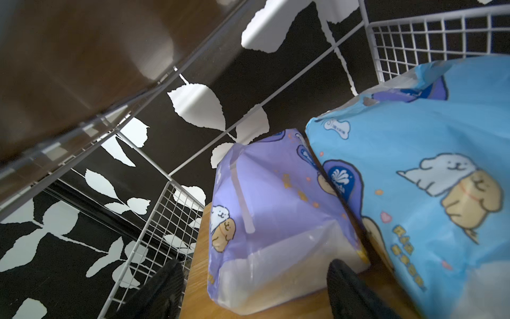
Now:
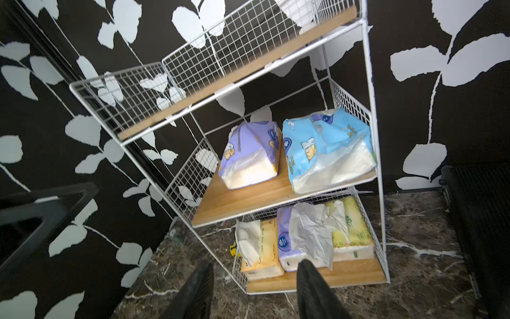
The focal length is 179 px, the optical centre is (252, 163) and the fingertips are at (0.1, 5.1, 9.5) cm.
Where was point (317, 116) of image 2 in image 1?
[396, 94]
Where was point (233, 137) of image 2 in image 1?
[225, 189]
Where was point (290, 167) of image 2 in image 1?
[402, 260]
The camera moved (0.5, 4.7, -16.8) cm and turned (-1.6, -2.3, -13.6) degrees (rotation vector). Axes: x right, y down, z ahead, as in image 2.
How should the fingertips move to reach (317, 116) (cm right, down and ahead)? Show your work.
Match in image 1: (396, 94)
Lens distortion: small
With the camera's turn undone = (396, 94) rotated by (1.6, 2.3, 13.6) degrees = (423, 124)
Shift in x = 423 − 317 = 106 px
Pixels from centre = 423 − 252 = 171 px
Depth = (focal length × move right − pixels from centre × move ahead) / shift = (179 × 0.5 − 171 × (-16.8)) / 106 = (89.5 − (-2872.8)) / 106 = 2962.3 / 106 = 27.9 cm
Right of the camera ≈ 10.1 cm
Down from the camera ≈ -6.9 cm
Offset = (right, down, depth) − fingertips = (10.1, -6.9, 27.9) − (0.1, 5.1, 9.5) = (10.0, -12.0, 18.4) cm
Between the fingers? no
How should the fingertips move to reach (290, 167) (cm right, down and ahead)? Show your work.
Match in image 1: (402, 260)
Lens distortion: small
With the camera's turn undone = (402, 260) rotated by (1.6, 2.3, 13.6) degrees = (385, 290)
Shift in y = 290 − 167 = 123 px
Pixels from centre = 290 − 163 = 127 px
Depth = (focal length × move down − pixels from centre × move ahead) / shift = (179 × 4.7 − 127 × (-16.8)) / 123 = (841.3 − (-2133.6)) / 123 = 2974.9 / 123 = 24.2 cm
Right of the camera = (x − centre x) × depth / focal length = (290 − 252) × 24.2 / 179 = 5.1 cm
Down from the camera = (y − centre y) × depth / focal length = (167 − 163) × 24.2 / 179 = 0.5 cm
Offset = (right, down, depth) − fingertips = (5.1, 0.5, 24.2) − (0.1, 5.1, 9.5) = (5.0, -4.6, 14.7) cm
Between the fingers? no
